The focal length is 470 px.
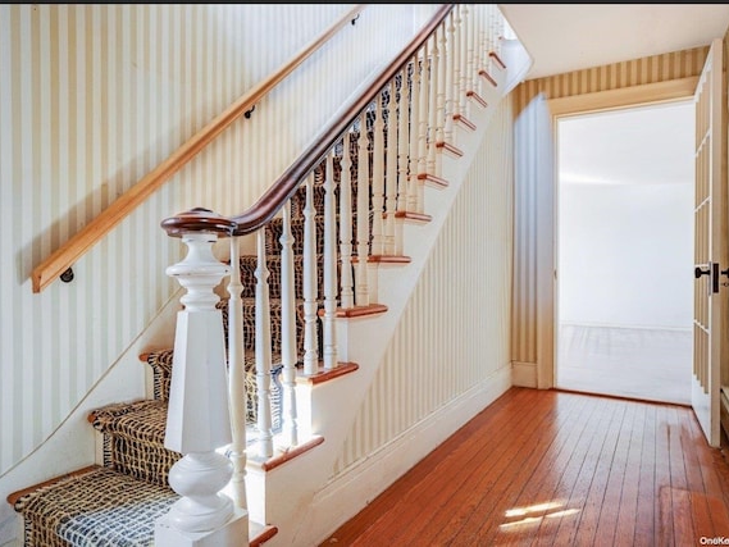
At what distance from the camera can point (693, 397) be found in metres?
3.12

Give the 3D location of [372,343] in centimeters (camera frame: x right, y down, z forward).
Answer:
(3, 28, 189)

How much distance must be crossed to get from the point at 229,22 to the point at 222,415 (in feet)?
7.04

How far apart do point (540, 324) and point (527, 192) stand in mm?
1051

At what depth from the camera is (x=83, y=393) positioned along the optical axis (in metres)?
1.79

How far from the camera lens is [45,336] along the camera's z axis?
1663 mm

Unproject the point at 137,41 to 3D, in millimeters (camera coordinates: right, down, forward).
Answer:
(-971, -993, 1991)

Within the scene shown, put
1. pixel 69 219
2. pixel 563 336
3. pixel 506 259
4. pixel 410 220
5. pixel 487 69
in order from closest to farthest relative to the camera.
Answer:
1. pixel 69 219
2. pixel 410 220
3. pixel 487 69
4. pixel 506 259
5. pixel 563 336

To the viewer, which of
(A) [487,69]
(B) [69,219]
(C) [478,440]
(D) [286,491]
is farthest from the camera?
(A) [487,69]

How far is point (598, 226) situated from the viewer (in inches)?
319

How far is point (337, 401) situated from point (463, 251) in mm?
1497

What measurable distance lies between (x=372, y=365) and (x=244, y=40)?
1.90 metres

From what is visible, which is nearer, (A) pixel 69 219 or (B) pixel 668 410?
(A) pixel 69 219

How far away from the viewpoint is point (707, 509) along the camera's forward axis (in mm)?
1851

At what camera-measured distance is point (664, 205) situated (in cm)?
767

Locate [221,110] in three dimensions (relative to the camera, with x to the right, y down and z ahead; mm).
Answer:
(-740, -838, 2405)

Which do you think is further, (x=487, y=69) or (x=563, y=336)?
(x=563, y=336)

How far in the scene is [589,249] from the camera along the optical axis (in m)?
8.20

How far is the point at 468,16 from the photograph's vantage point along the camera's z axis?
286 centimetres

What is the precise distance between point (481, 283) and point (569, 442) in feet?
3.63

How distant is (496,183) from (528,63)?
860 mm

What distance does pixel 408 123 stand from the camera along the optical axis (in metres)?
2.13

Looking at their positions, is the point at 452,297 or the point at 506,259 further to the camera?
the point at 506,259
